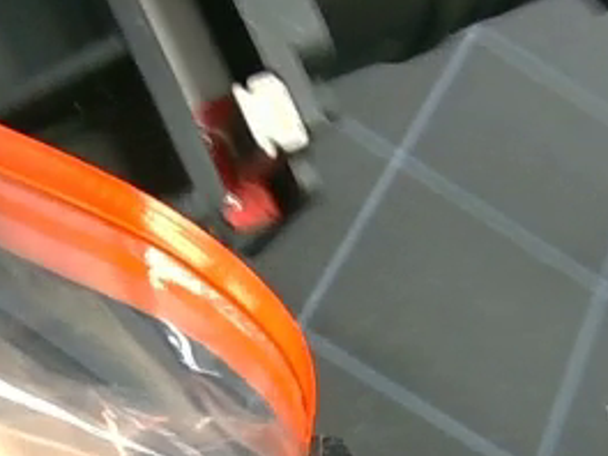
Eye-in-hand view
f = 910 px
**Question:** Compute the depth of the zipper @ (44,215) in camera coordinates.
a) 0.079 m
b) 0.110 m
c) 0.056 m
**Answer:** b)

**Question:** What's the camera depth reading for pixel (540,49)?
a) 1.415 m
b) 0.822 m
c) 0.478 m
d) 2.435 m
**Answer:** c)

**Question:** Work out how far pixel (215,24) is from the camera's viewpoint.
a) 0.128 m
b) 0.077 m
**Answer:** a)

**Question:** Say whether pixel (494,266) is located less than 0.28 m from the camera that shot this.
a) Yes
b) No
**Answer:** b)

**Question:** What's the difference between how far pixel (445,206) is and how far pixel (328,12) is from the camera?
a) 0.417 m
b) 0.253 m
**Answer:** b)

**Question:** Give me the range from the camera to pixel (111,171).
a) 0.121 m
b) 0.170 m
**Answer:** a)

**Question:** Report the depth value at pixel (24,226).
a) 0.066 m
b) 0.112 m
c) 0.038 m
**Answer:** b)

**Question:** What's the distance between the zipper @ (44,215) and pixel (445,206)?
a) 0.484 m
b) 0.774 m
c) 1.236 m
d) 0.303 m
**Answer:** d)

